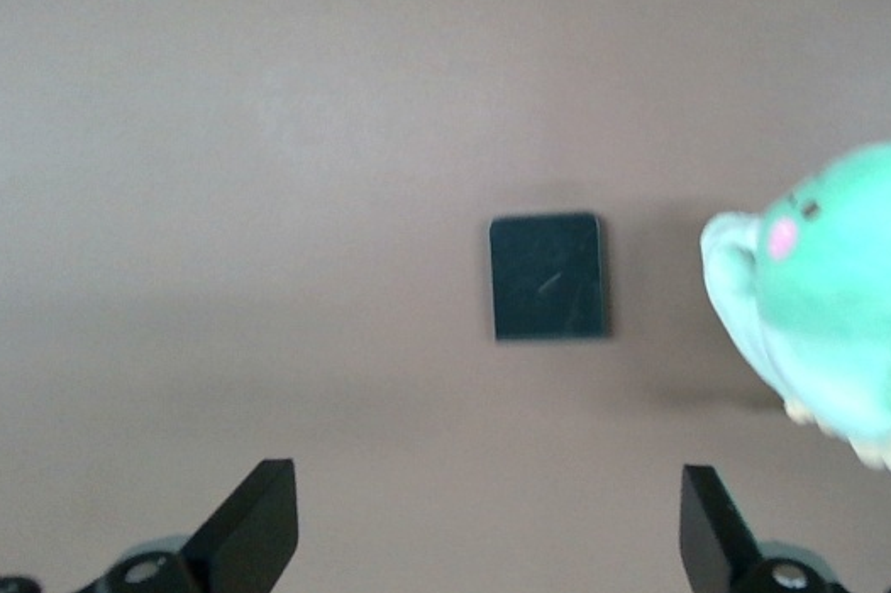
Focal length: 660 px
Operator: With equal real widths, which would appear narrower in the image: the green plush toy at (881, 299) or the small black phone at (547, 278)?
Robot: the small black phone
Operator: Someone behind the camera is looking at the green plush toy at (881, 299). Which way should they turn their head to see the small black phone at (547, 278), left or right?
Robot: left
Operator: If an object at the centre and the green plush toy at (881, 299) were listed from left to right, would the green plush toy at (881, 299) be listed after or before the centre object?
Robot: after
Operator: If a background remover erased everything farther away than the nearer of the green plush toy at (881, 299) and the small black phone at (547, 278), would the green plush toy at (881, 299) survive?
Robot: yes
